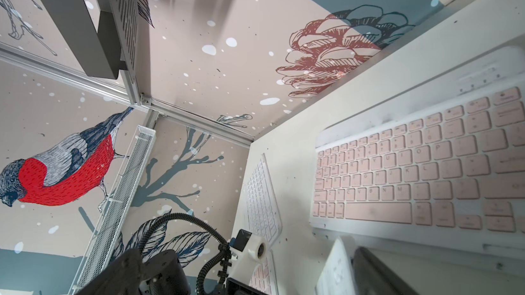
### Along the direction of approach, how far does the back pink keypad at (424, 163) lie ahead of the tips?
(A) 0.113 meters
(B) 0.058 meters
A

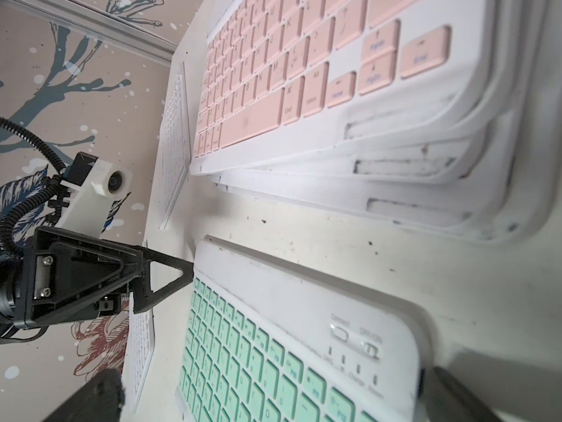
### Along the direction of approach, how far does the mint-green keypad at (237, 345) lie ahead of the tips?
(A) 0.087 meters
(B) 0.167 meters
A

